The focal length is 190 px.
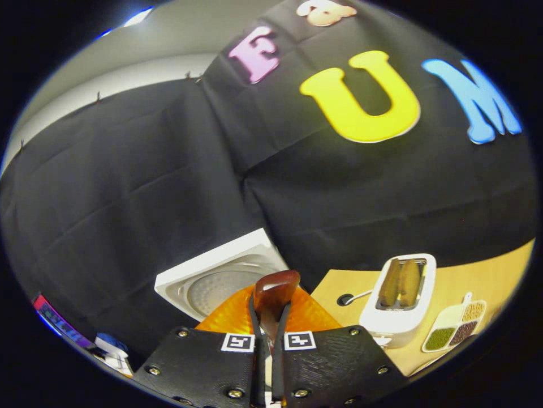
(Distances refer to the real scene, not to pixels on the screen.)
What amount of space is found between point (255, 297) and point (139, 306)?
98.4 cm

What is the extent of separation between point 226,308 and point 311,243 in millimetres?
640

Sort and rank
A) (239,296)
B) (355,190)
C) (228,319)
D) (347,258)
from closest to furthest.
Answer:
1. (228,319)
2. (239,296)
3. (355,190)
4. (347,258)

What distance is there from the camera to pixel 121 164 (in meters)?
0.626

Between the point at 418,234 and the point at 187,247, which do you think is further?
the point at 187,247

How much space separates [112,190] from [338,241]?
102.6 centimetres

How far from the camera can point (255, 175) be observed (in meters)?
0.747

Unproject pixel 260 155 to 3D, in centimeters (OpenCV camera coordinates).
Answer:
(-4.2, -21.3, 68.3)

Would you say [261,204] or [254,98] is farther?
[261,204]

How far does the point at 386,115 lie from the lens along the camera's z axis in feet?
1.198

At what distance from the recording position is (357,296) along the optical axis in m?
0.434

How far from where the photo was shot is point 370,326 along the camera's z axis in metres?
0.210

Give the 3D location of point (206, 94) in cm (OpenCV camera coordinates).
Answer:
(-29.0, -56.5, 64.1)

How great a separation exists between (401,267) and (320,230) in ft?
1.325

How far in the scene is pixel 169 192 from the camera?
77.0 centimetres

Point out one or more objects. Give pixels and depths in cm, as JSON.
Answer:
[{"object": "lid", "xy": [220, 277], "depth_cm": 25.5}, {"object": "white box-shaped holder", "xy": [399, 297], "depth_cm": 21.8}]

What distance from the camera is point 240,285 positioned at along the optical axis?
26.6 cm

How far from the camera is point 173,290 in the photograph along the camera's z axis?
9.37 inches
